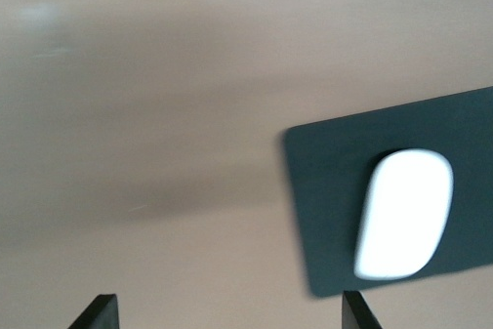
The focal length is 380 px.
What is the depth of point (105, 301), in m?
0.141
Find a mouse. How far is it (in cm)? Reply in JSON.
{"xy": [404, 214], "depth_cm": 27.7}
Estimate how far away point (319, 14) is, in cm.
23.8
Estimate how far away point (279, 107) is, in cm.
26.1
